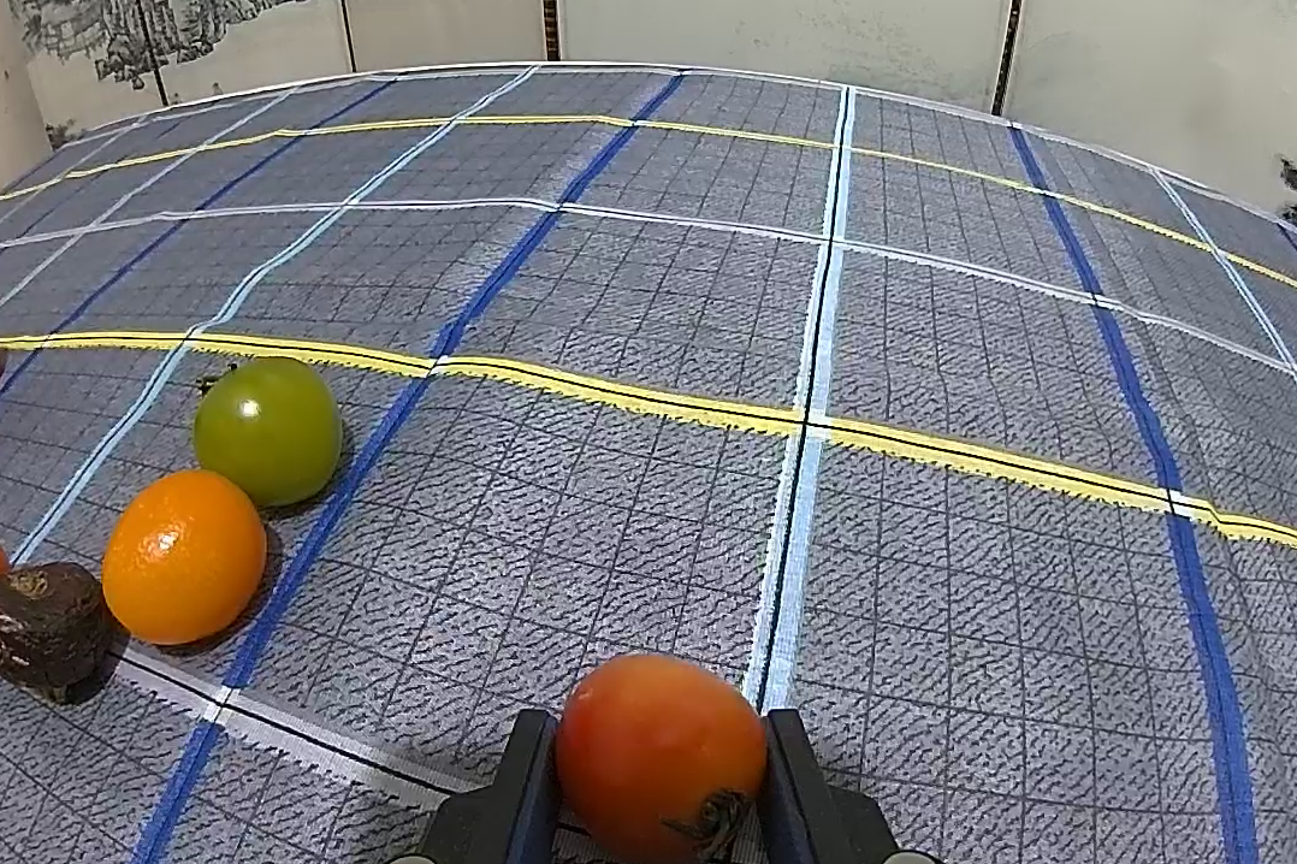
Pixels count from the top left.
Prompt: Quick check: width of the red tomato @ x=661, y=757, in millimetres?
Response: Approximately 31 mm.

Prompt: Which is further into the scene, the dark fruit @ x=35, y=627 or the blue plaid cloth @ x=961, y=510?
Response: The blue plaid cloth.

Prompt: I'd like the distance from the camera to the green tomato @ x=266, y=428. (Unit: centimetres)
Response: Approximately 14.6 cm.

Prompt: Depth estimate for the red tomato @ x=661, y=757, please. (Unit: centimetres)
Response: Approximately 9.9 cm.

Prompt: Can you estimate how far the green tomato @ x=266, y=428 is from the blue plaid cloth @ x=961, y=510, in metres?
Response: Approximately 0.160 m.

